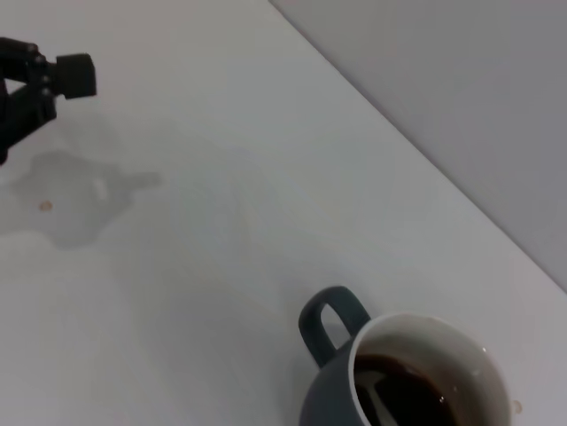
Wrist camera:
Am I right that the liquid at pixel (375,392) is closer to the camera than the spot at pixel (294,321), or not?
yes
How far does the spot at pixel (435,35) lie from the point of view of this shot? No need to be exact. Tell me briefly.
The spot at pixel (435,35) sits 42 centimetres from the camera.
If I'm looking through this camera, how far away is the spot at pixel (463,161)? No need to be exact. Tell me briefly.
Measured from the camera, the spot at pixel (463,161) is 44 centimetres away.
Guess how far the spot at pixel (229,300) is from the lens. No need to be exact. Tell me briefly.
The depth of the spot at pixel (229,300) is 34 centimetres.
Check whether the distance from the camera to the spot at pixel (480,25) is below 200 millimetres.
no
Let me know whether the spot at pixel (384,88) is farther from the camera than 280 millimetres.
yes
